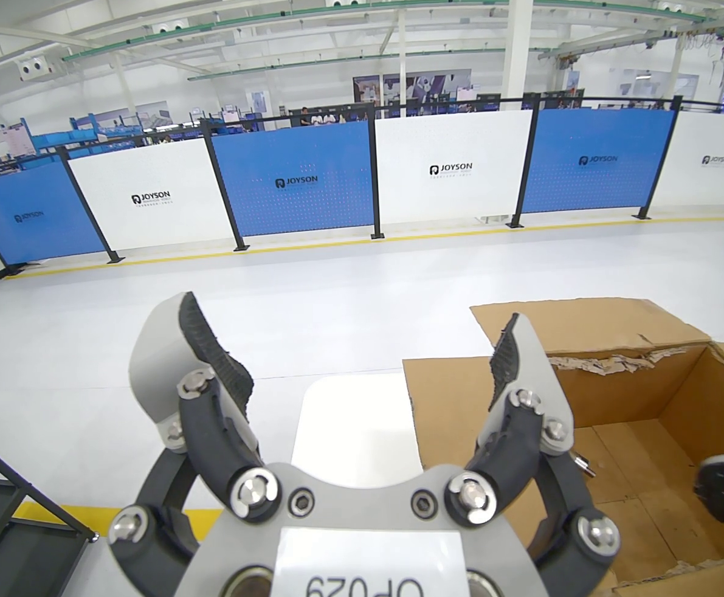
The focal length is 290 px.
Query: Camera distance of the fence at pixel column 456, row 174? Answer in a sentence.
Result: From the viewpoint of this photo, the fence at pixel column 456, row 174 is 2739 mm away.
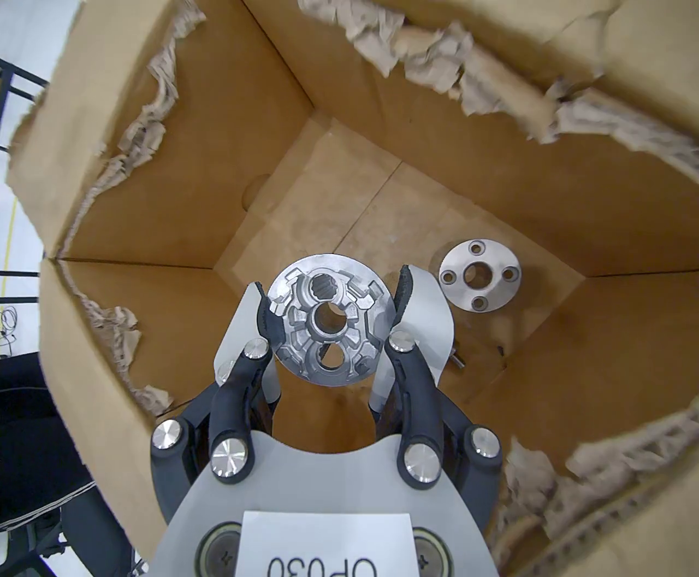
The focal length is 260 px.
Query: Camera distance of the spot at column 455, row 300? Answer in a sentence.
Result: From the viewpoint of this photo, the spot at column 455, row 300 is 202 mm away.
